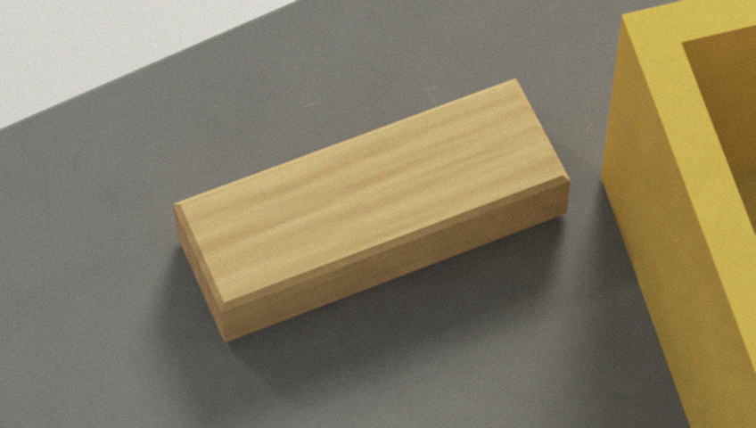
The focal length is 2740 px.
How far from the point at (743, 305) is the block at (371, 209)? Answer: about 11.3 centimeters
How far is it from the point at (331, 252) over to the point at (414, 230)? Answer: about 2.1 centimeters
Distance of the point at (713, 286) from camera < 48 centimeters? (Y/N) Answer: N
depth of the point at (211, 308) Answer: about 67.8 centimeters
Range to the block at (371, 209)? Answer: about 67.5 centimeters
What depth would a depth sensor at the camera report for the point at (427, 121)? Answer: about 68.7 centimeters
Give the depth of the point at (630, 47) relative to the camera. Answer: about 63.5 centimeters
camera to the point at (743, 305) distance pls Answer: about 59.9 centimeters
